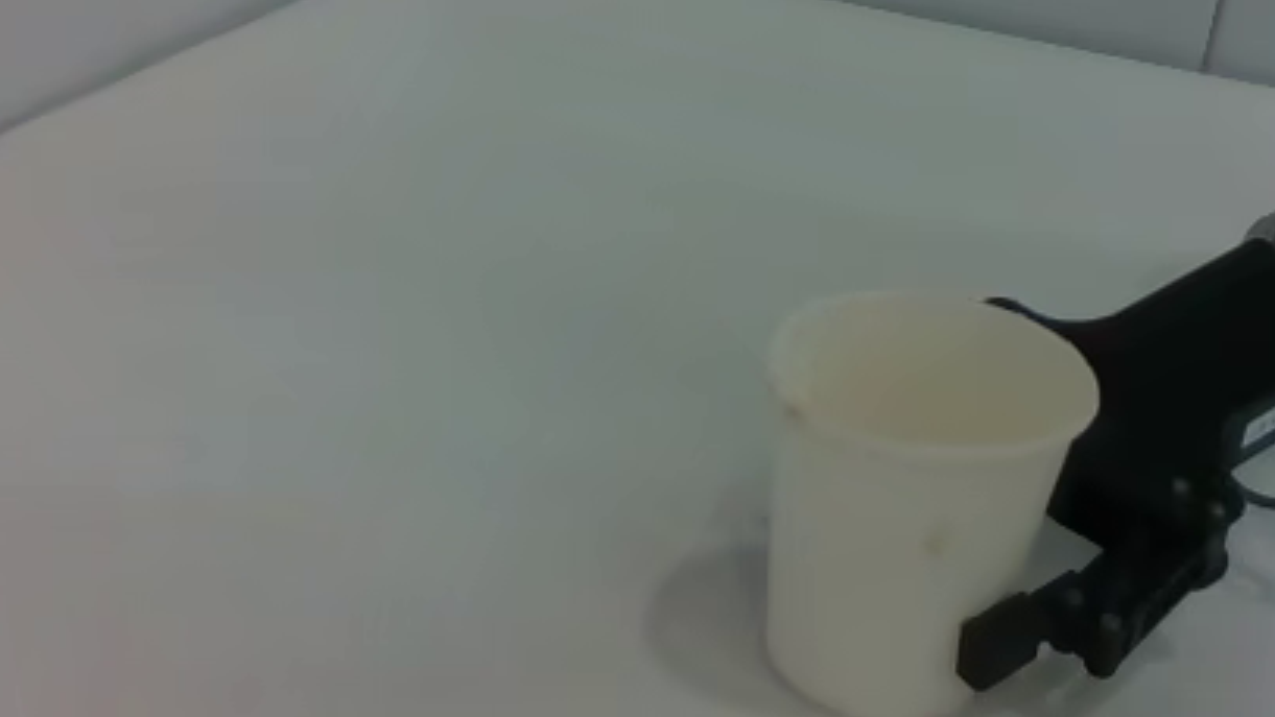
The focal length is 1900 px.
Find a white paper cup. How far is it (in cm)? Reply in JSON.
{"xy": [938, 411], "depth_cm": 44.4}
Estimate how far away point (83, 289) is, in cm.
58.3
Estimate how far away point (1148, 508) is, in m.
0.442
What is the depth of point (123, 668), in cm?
42.5
